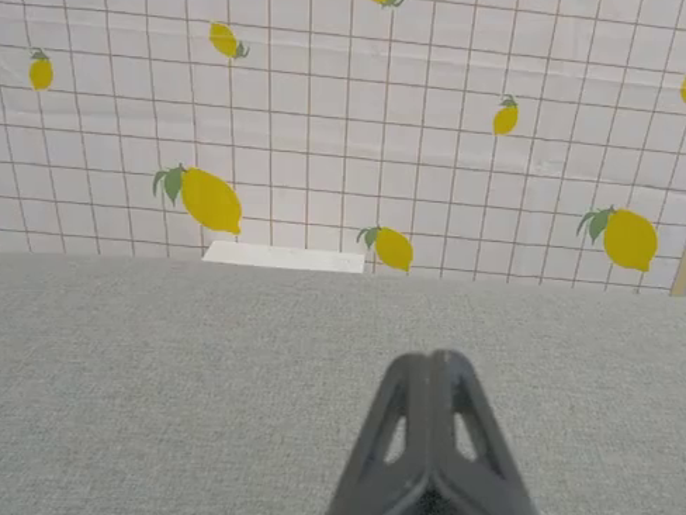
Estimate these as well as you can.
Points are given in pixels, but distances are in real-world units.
Calculate the distance from pixel (574, 487) to pixel (395, 207). A rough figure will do. They're about 72 cm apart.
From this vantage point, how far off is pixel (574, 487)? A rough figure will do. 28 cm or so.
Looking at this photo, what's the depth of pixel (49, 211)? A rough figure will do. Around 103 cm.
Can you tell how far pixel (395, 207) is from the camera? A rough figure will do. 99 cm, roughly.
I need to know which is nearer the camera, pixel (499, 301) or pixel (640, 194). It looks like pixel (499, 301) is nearer.
Which lies at a shorter distance from the camera: pixel (685, 505) or pixel (37, 83)? Pixel (685, 505), I think.
Measure pixel (499, 301) to pixel (685, 505), straight line. A rough figure will do. Estimated: 19 cm.
